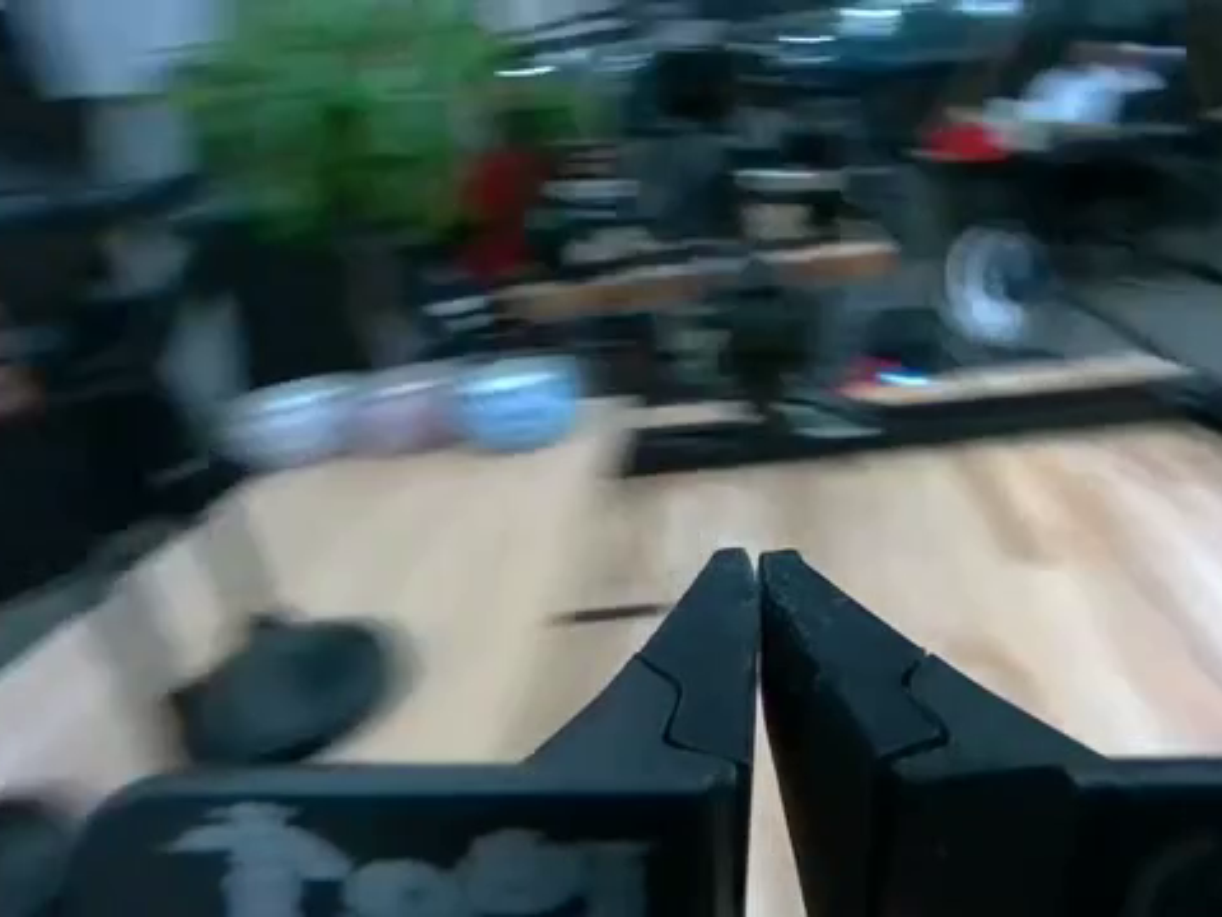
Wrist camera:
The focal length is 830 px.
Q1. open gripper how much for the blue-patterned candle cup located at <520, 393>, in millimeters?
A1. Close to 63 millimeters.

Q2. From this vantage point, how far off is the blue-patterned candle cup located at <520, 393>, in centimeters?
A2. Depth: 43.0 centimeters.

